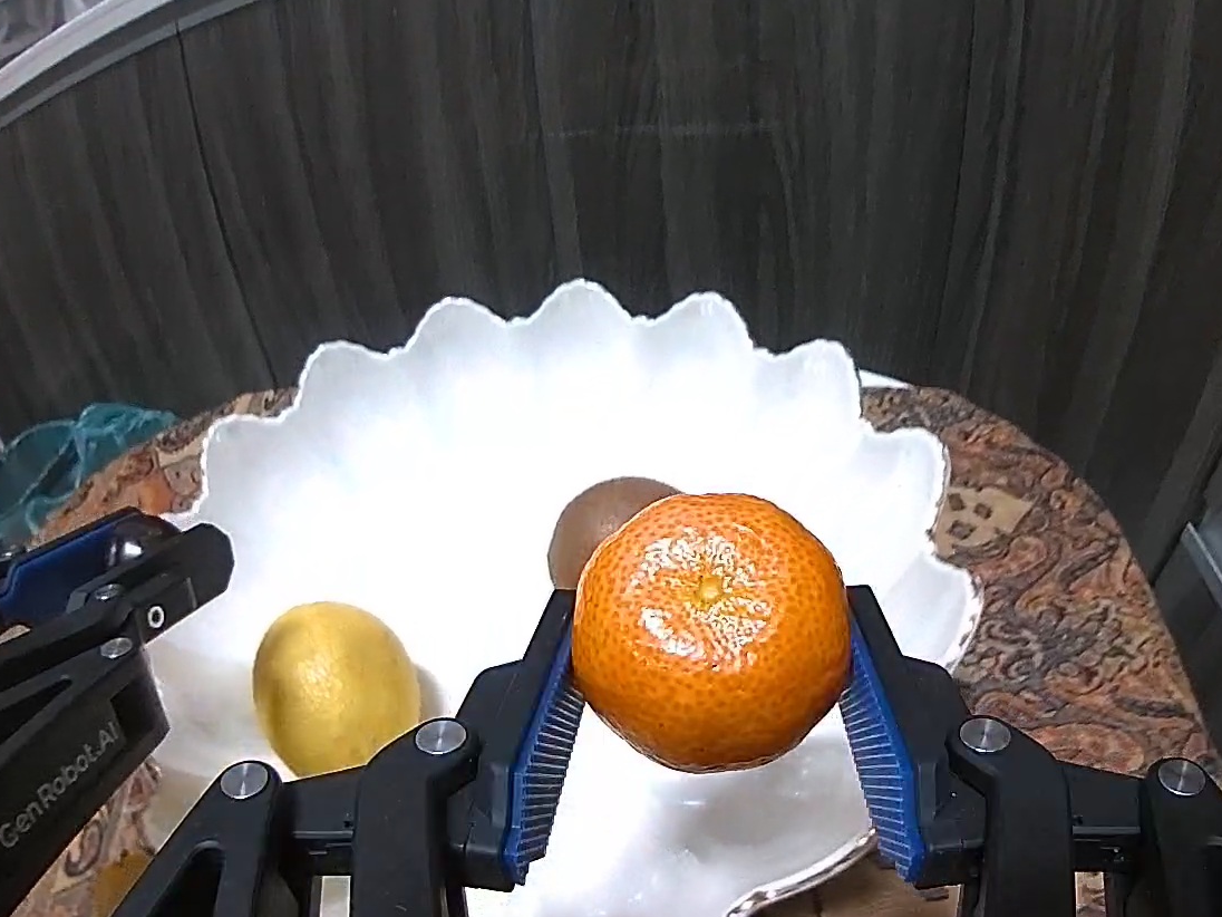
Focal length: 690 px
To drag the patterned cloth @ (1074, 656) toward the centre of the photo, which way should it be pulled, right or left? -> left
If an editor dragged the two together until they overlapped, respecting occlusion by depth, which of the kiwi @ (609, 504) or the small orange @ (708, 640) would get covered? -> the kiwi
